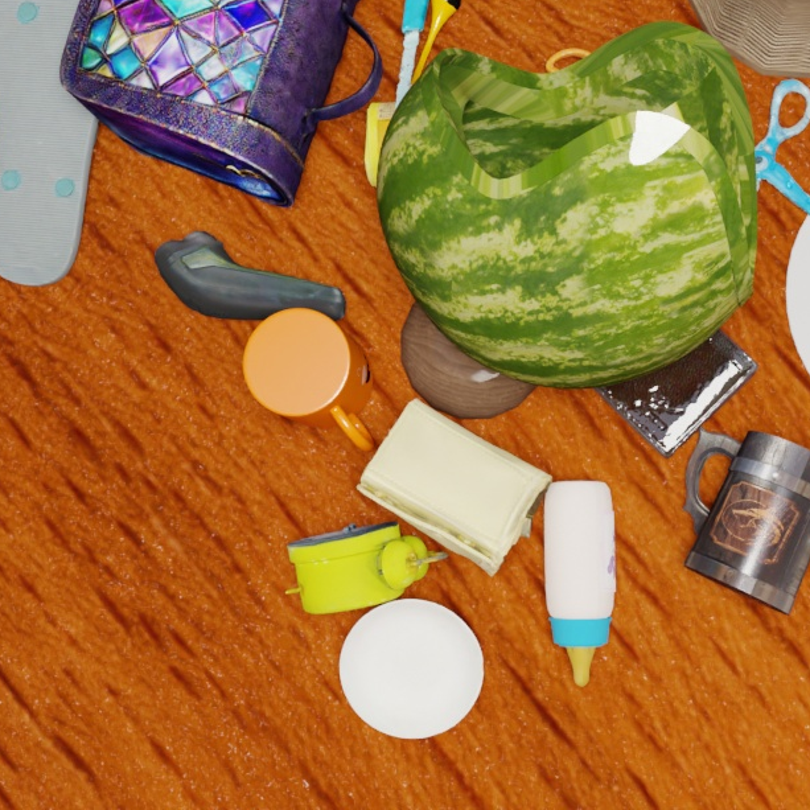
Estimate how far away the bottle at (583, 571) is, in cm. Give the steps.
Edges: (578, 480), (583, 686)
Actual span across the view ~ 15.0 cm
Span in the image = sqrt((583 - 578)**2 + (686 - 480)**2) = 206 px
Focal length ~ 1210 px
Distance from the camera = focal length * actual span / span in the image = 1210 * 15.0 / 206 = 88.1 cm
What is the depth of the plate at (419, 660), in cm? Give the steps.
Edges: (338, 667), (483, 667)
Actual span across the view ~ 10.7 cm
Span in the image = 483 - 338 = 145 px
Distance from the camera = focal length * actual span / span in the image = 1210 * 10.7 / 145 = 89.3 cm
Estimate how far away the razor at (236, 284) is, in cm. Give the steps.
Edges: (161, 244), (339, 319)
Actual span across the view ~ 15.1 cm
Span in the image = sqrt((339 - 161)**2 + (319 - 244)**2) = 193 px
Distance from the camera = focal length * actual span / span in the image = 1210 * 15.1 / 193 = 94.7 cm
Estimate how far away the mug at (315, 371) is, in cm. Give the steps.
Edges: (262, 320), (370, 450)
Actual span across the view ~ 12.5 cm
Span in the image = sqrt((370 - 262)**2 + (450 - 320)**2) = 169 px
Distance from the camera = focal length * actual span / span in the image = 1210 * 12.5 / 169 = 89.5 cm
